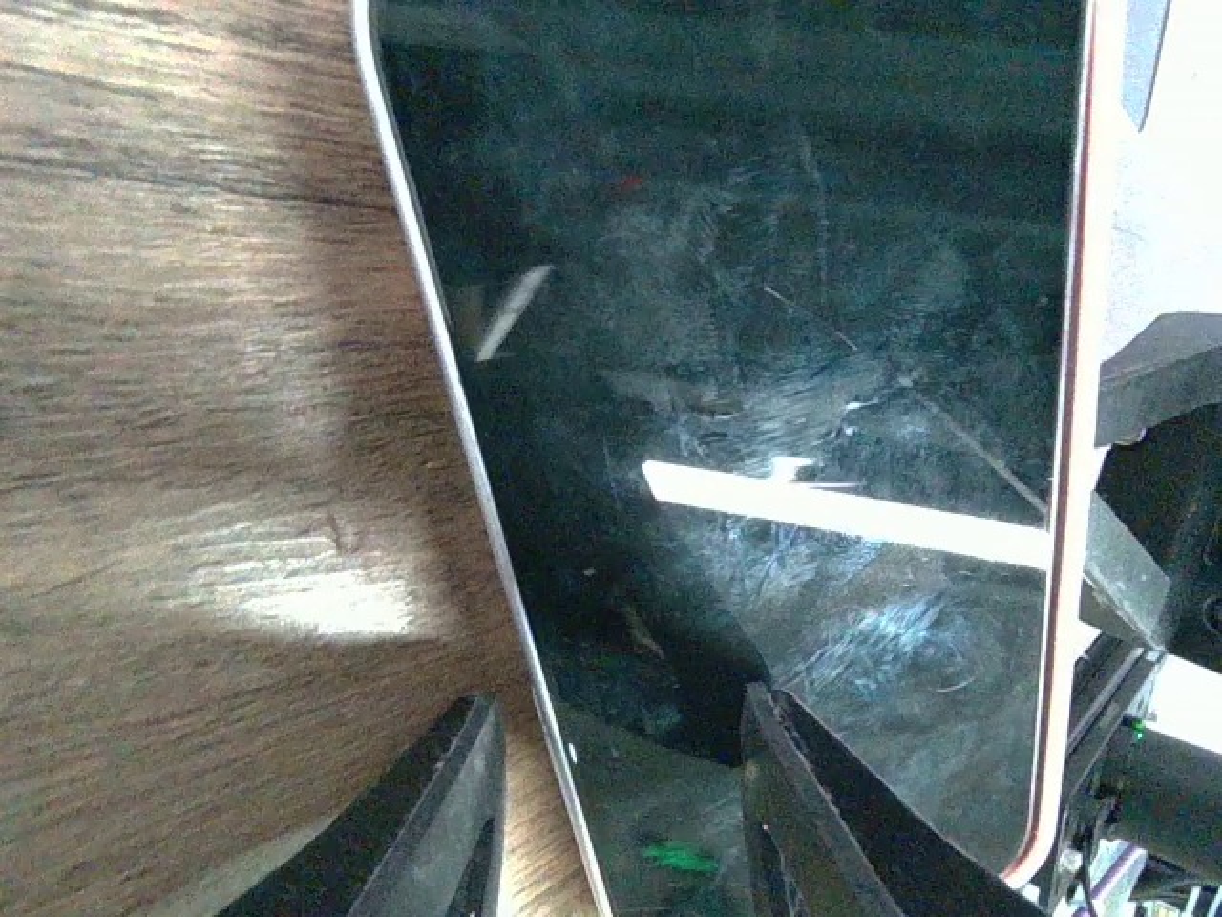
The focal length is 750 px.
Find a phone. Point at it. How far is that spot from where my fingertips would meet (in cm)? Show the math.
Where the fingertips would meet: at (623, 737), depth ~ 9.5 cm
Phone: at (757, 258), depth ~ 8.1 cm
Forward = object depth - fingertip depth = 8.1 - 9.5 = -1.4 cm
Right of the fingertips ~ 1.4 cm
Down from the fingertips ~ -5.7 cm
Straight-line distance = sqrt(forward**2 + right**2 + down**2) = sqrt((-1.4)**2 + 1.4**2 + (-5.7)**2) = 6.0 cm
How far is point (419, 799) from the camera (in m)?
0.07
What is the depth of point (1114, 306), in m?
0.29
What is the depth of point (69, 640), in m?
0.07
